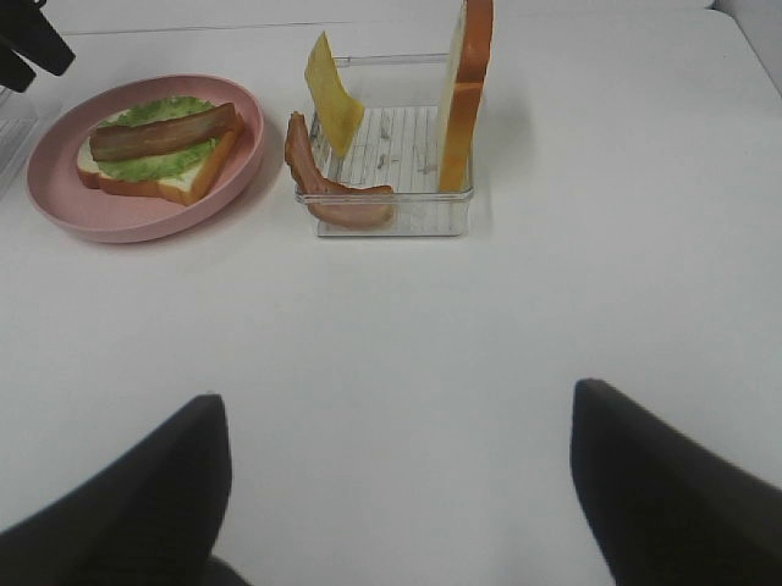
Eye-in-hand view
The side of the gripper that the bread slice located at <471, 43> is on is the right.
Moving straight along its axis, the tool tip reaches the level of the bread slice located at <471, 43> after 33.7 cm.
